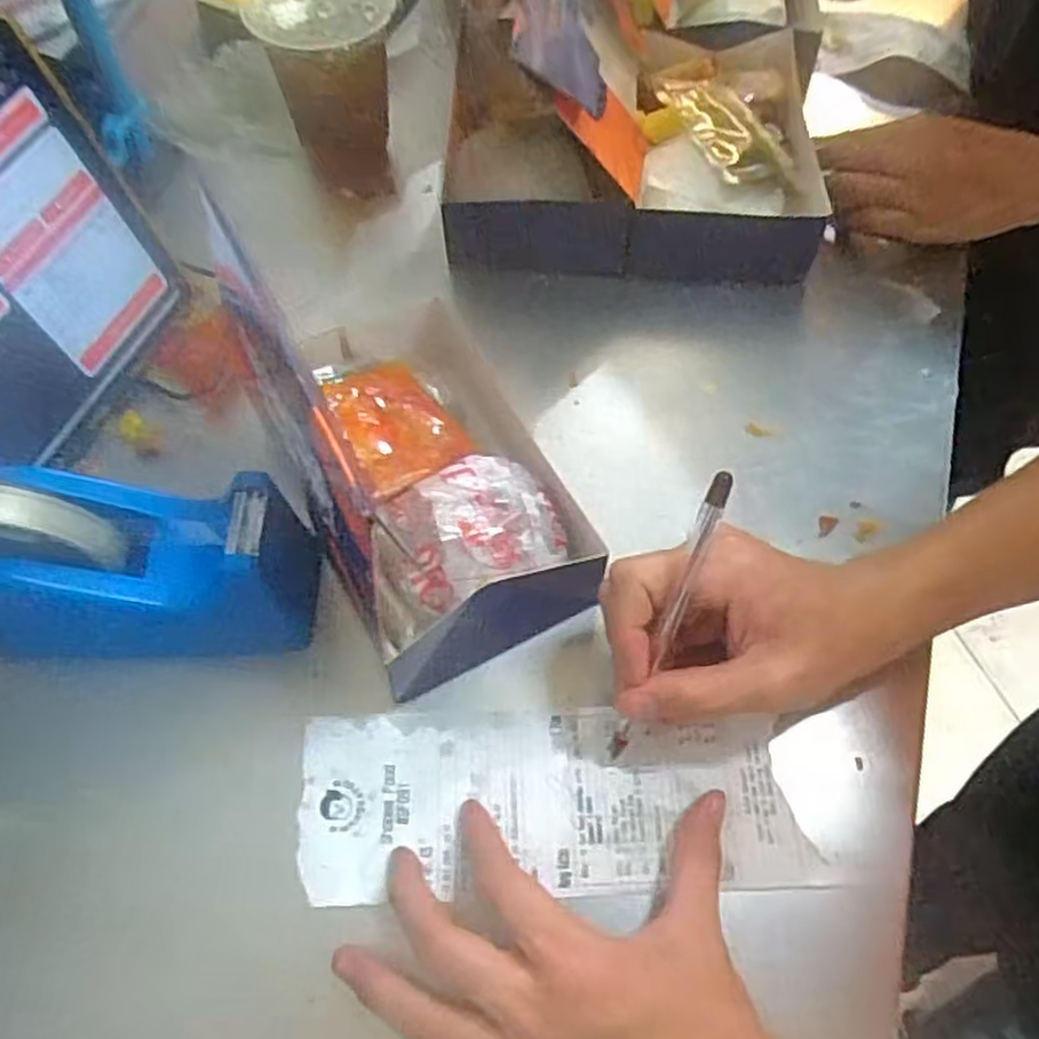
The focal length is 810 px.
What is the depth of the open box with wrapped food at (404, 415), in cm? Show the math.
Edge pixels: (202, 190), (431, 693)
Physical size ~ 28.5 cm
Size in pixels = sqrt((431 - 202)**2 + (693 - 190)**2) = 553 px
Depth = focal length * physical size / size in pixels = 810 * 28.5 / 553 = 41.7 cm
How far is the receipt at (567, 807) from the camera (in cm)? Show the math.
Edge pixels: (296, 814), (783, 793)
Physical size ~ 21.2 cm
Size in pixels = sqrt((783 - 296)**2 + (814 - 793)**2) = 487 px
Depth = focal length * physical size / size in pixels = 810 * 21.2 / 487 = 35.3 cm
